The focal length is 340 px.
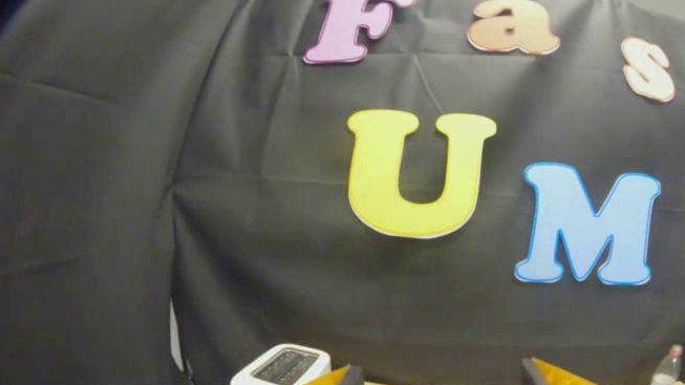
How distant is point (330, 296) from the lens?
812mm

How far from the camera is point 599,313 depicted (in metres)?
0.595

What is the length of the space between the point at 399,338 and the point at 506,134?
2.107 ft

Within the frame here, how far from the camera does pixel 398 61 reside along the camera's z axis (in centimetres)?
86.3

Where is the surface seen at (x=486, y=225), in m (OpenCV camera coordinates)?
(0.326, 0.083, 0.708)

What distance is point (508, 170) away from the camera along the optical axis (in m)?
0.717

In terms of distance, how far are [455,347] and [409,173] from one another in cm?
51.4

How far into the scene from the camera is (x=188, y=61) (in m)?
0.947

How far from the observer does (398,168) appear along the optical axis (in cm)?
80.0

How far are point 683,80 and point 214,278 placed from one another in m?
1.620

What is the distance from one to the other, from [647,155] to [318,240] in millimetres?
911

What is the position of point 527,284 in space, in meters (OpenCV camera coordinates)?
(0.424, 0.246, 0.667)

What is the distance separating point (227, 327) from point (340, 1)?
1242mm

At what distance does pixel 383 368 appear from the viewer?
0.772m

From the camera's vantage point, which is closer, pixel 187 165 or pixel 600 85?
pixel 600 85

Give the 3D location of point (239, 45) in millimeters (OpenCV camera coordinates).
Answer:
(-399, -583, 1053)

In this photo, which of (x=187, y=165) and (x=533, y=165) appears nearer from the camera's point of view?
(x=533, y=165)

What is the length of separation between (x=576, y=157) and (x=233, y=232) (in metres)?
0.933

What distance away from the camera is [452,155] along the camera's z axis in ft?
2.481

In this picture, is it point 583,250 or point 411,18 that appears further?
point 411,18

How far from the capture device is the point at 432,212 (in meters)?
0.755
